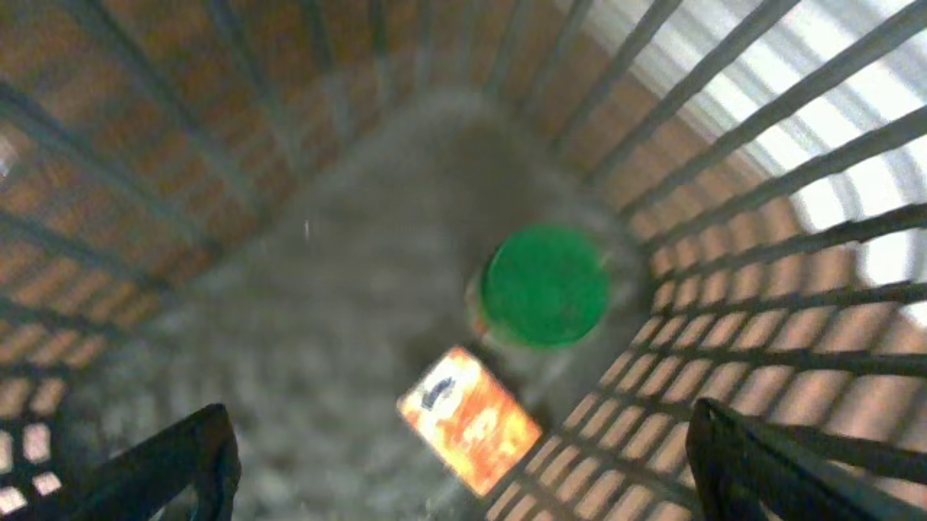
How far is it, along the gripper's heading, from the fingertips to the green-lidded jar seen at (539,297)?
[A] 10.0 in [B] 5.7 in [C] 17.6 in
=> B
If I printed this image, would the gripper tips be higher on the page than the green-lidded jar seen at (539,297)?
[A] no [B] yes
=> A
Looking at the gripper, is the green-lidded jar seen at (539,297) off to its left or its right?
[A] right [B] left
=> A
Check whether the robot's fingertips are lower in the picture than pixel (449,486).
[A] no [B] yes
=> A
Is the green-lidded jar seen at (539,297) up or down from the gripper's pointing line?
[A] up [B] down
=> B
